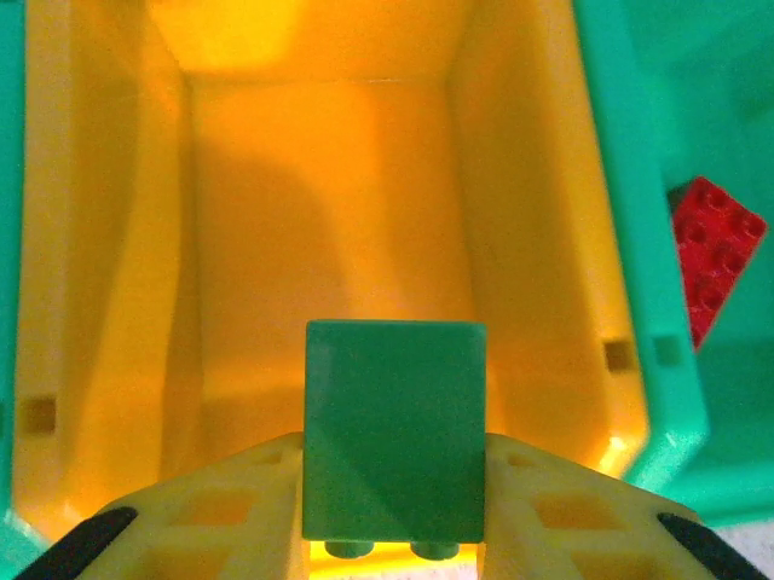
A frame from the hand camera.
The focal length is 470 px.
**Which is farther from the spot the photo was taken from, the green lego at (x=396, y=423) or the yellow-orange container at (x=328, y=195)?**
yellow-orange container

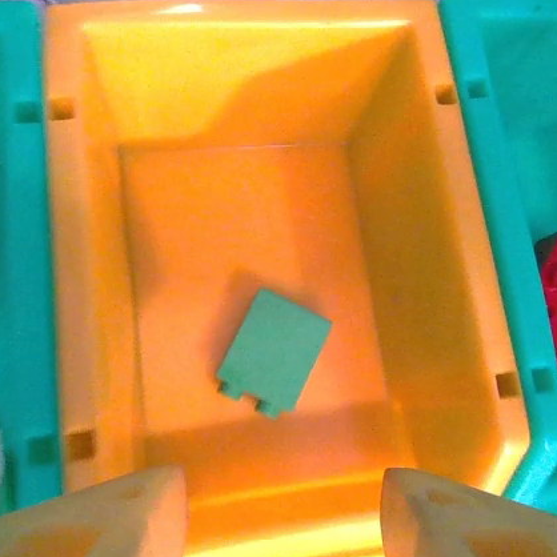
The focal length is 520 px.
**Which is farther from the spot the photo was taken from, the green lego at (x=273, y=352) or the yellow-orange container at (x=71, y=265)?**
green lego

